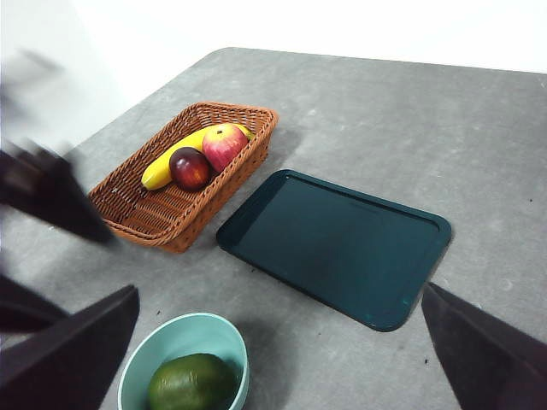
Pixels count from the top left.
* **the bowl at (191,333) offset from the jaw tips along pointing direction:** 213 millimeters
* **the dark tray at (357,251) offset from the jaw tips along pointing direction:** 305 millimeters
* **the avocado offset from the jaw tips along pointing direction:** 160 millimeters
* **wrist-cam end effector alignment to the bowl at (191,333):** left by 91 millimeters, down by 192 millimeters
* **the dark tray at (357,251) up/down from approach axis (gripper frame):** down by 148 millimeters
